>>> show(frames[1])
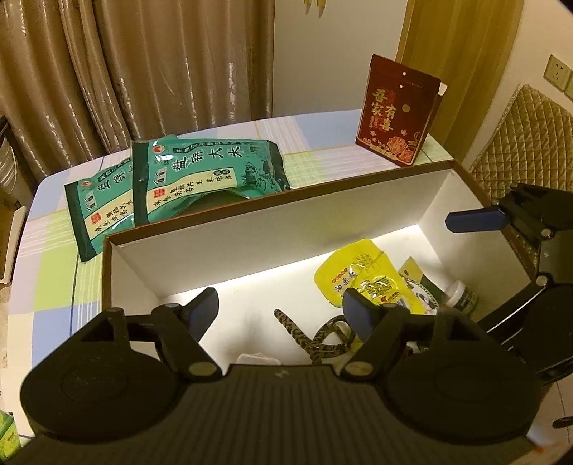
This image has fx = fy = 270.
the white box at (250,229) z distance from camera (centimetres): 20.7
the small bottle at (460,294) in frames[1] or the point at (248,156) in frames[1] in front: small bottle at (460,294) in frames[1]
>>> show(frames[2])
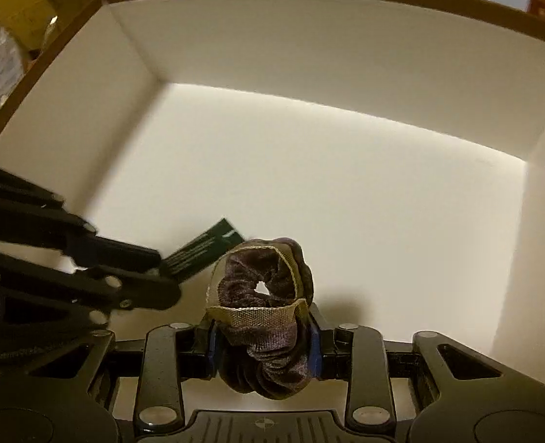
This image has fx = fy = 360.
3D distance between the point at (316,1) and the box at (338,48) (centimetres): 3.6
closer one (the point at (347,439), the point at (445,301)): point at (347,439)
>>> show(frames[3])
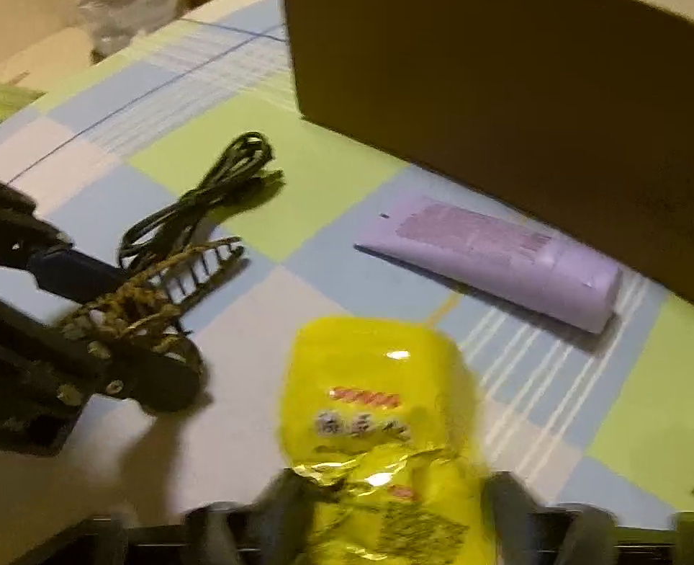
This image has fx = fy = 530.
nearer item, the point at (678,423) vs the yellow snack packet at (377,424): yellow snack packet at (377,424)
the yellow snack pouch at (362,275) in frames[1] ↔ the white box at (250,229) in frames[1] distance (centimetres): 11.7
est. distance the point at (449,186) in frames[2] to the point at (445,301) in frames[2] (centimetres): 7.6
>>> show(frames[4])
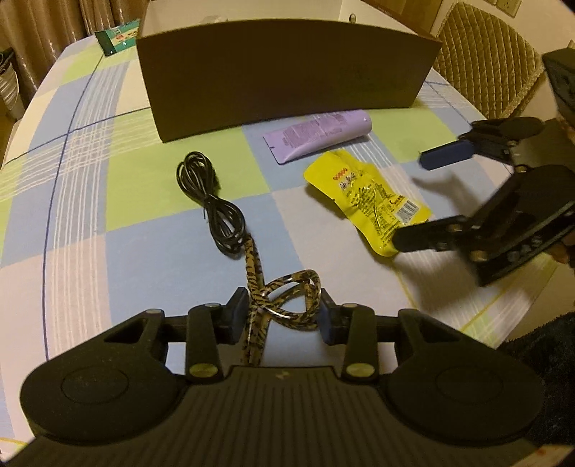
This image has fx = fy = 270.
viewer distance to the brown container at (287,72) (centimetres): 21.7
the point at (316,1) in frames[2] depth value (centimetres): 17.8
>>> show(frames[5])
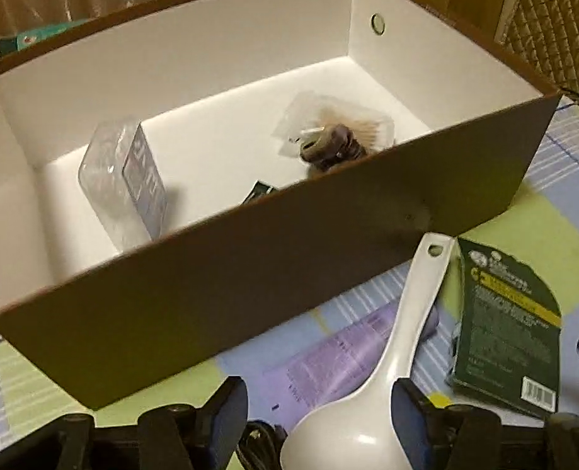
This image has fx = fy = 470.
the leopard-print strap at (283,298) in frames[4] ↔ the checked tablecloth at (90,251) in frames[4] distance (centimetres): 15.6
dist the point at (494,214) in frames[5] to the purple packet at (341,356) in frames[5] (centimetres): 16.3
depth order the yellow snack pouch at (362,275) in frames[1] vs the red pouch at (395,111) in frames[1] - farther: red pouch
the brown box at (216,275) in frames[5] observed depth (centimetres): 20.2
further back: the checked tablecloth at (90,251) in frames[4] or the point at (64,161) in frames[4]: point at (64,161) in frames[4]
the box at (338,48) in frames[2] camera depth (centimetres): 20.5
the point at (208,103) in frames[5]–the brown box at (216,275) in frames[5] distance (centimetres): 25.6
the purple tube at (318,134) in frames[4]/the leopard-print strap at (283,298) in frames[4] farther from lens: purple tube
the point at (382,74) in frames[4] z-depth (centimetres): 24.9
